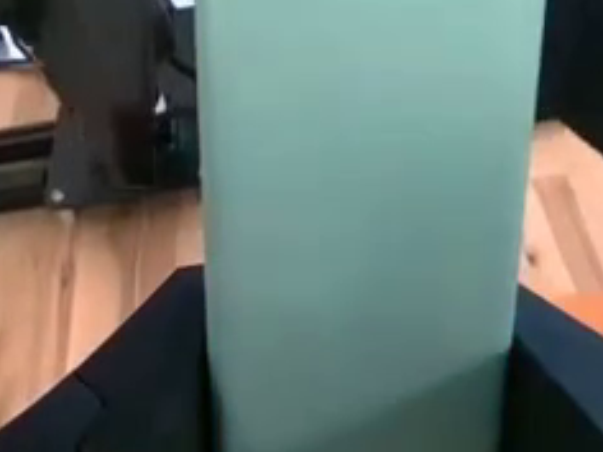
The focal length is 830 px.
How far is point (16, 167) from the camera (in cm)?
64.8
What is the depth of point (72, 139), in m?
0.631
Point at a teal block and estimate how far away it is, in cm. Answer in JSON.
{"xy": [371, 31], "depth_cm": 7.1}
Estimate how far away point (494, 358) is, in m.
0.081
